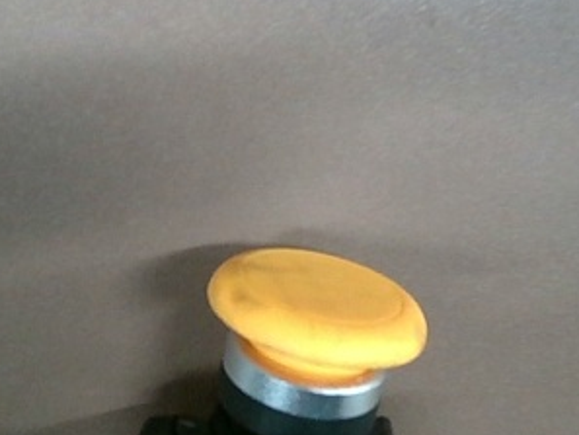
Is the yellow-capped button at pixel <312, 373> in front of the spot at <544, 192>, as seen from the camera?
yes
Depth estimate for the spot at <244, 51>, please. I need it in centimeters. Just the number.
14.7
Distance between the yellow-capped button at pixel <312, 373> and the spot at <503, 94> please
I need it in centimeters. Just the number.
7.0
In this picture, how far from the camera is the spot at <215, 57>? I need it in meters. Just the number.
0.147
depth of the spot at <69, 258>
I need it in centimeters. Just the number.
15.4
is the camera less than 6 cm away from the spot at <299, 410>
no
